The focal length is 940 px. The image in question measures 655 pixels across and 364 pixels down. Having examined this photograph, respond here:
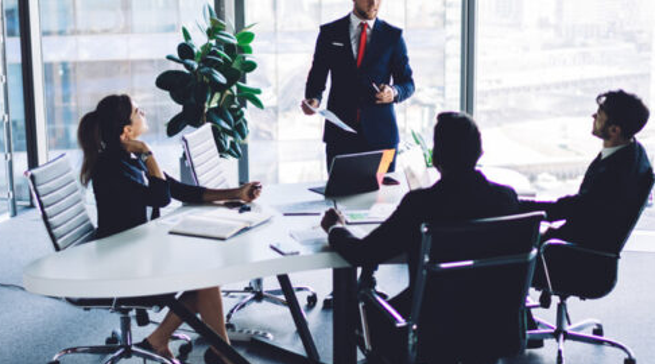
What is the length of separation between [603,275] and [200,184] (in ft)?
6.52

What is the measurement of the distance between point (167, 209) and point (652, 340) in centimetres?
393

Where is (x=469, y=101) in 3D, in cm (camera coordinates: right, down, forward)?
(107, -60, 717)

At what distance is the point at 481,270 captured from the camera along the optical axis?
10.2ft

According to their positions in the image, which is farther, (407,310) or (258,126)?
(258,126)

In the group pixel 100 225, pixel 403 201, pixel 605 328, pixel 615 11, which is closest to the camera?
pixel 403 201

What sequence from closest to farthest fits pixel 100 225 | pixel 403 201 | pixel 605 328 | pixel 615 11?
pixel 403 201 → pixel 100 225 → pixel 605 328 → pixel 615 11

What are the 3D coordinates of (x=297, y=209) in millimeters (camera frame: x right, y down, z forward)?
(-134, 122, 4164)

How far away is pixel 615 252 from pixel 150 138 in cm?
452

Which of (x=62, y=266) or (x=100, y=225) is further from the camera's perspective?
(x=100, y=225)

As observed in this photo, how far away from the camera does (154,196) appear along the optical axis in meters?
4.04

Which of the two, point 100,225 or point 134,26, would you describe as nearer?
point 100,225

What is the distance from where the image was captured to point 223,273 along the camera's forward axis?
3245 mm

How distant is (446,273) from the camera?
3.03 m

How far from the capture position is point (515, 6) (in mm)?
7073

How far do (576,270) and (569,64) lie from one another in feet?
10.5

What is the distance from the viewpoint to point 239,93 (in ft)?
21.0

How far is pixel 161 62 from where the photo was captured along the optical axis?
7567mm

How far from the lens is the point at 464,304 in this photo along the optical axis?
124 inches

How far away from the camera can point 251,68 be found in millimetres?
6352

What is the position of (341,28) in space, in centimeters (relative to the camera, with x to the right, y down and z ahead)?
(8, -87, 544)

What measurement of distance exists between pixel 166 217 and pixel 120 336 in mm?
889

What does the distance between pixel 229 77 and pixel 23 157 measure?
8.04 ft
